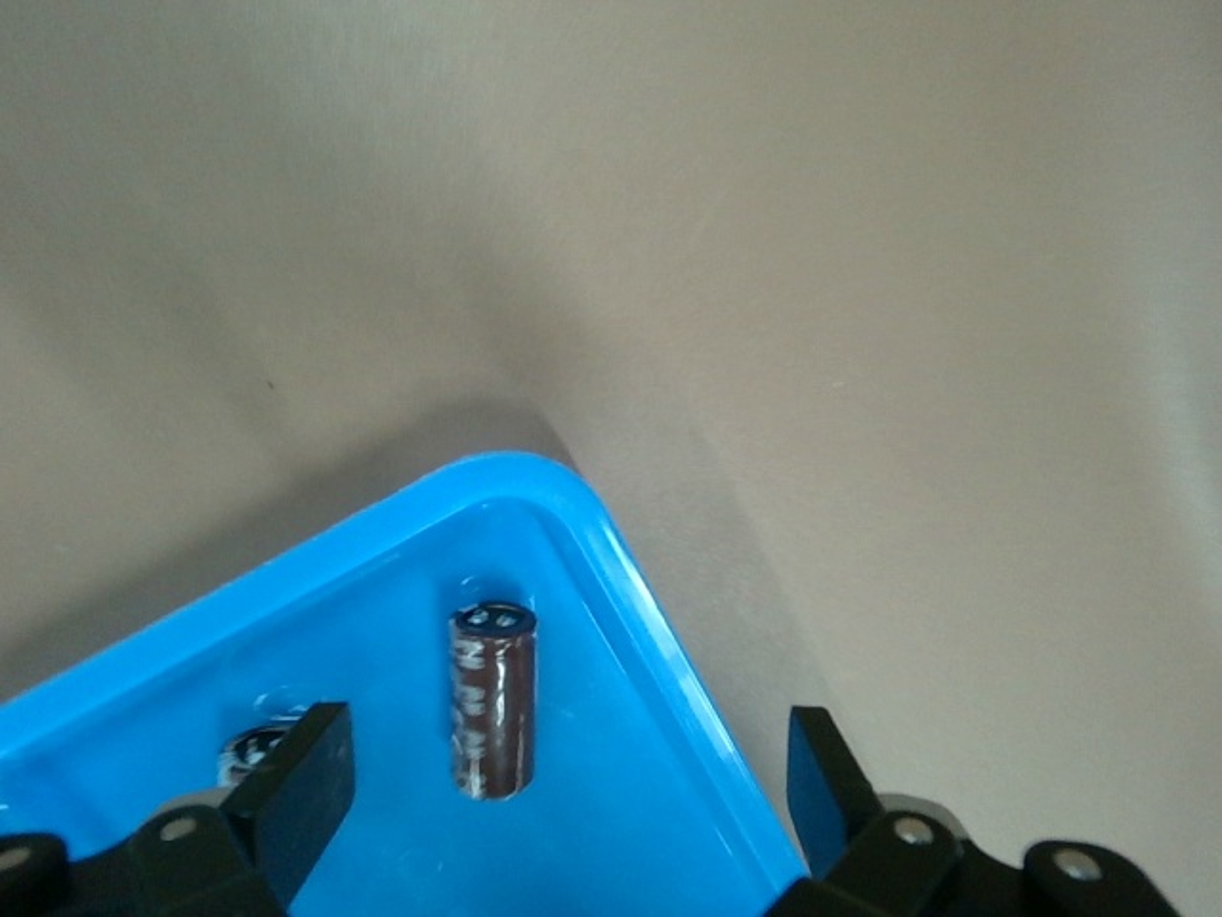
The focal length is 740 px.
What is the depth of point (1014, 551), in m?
0.293
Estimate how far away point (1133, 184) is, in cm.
26.5
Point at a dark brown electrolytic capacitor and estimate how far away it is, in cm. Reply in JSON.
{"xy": [493, 631], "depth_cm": 24.6}
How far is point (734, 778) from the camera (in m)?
0.260
